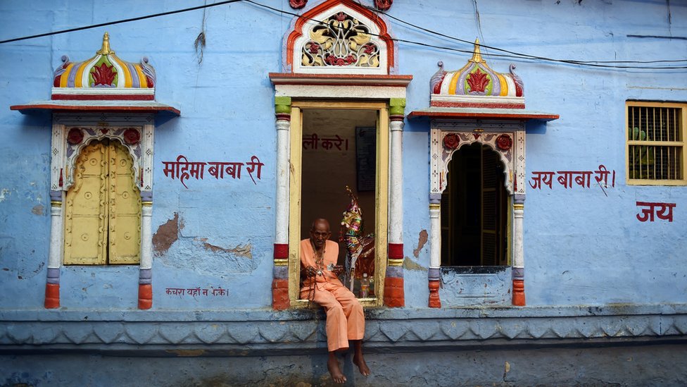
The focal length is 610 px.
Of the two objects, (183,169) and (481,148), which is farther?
(481,148)

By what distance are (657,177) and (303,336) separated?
3.91m

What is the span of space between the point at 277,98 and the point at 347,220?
4.44 feet

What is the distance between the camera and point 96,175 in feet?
18.8

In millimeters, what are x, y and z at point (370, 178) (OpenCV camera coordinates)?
(398, -217, 8961)

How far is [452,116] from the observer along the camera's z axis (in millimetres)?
5672

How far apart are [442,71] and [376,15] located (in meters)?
0.83

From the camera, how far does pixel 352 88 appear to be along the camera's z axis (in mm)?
5703

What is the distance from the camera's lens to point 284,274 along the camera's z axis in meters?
5.68

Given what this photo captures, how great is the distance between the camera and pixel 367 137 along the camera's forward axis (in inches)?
352

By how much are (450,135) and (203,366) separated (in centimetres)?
319

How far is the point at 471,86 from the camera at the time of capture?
5.87 metres

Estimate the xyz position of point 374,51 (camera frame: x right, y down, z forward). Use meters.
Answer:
(0.29, -1.35, 5.83)

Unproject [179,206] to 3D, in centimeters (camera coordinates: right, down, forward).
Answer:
(-153, 12, 568)

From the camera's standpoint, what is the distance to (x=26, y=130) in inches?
221

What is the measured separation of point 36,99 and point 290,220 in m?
2.59

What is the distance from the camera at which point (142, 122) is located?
562cm

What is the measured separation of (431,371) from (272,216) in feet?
6.97

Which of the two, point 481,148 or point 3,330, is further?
point 481,148

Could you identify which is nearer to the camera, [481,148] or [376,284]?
[376,284]

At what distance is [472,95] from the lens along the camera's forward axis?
585cm
